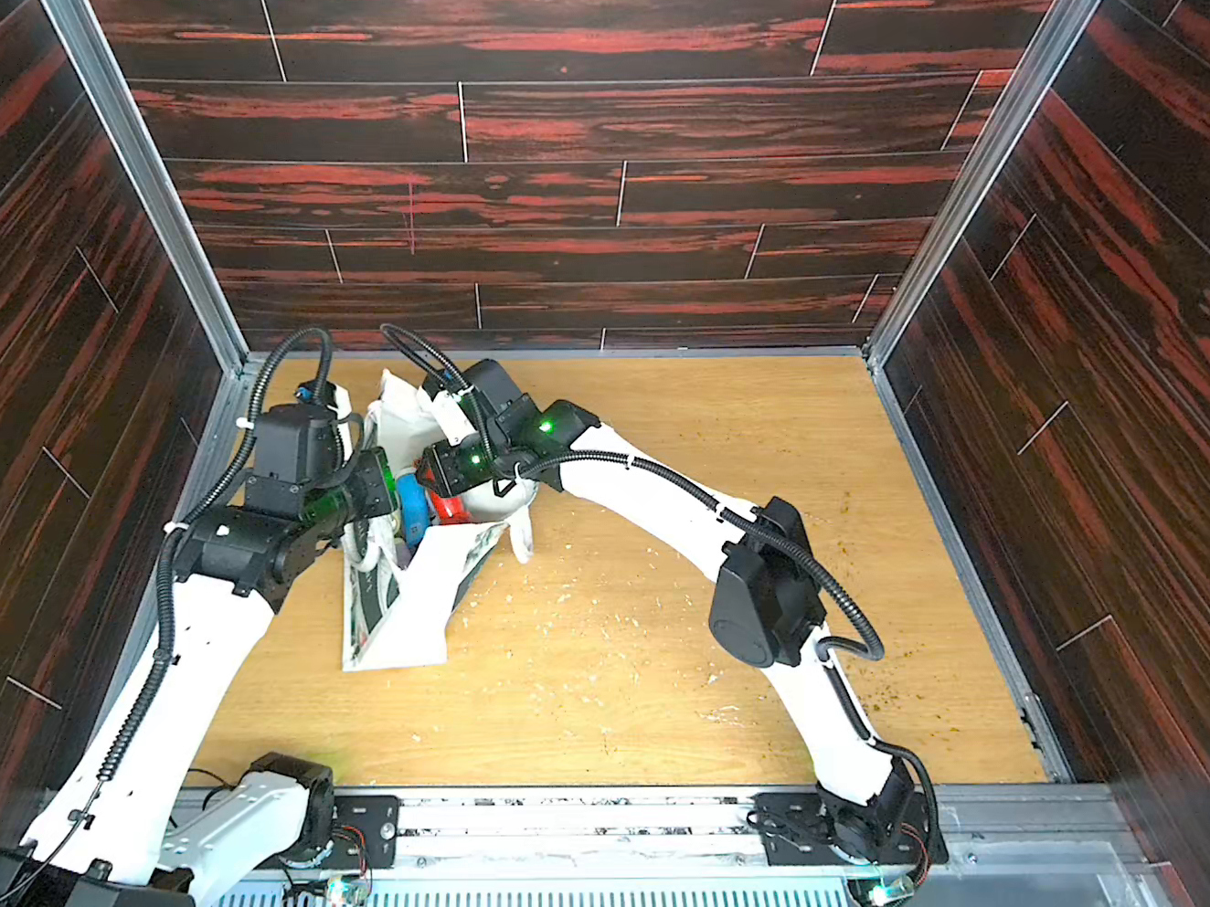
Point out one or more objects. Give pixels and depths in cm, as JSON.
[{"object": "aluminium front rail", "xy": [496, 843], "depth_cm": 75.3}]
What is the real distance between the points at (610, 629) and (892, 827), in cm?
36.7
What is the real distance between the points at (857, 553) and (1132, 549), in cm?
30.8
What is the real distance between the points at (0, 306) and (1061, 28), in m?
1.249
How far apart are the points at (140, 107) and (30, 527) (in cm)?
56.2
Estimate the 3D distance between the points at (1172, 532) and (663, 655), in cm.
55.4
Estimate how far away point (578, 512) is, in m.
1.010
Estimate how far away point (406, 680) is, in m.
0.867
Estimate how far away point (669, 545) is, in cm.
59.6
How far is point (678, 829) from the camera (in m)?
0.761
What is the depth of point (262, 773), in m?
0.649
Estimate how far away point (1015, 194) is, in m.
0.907
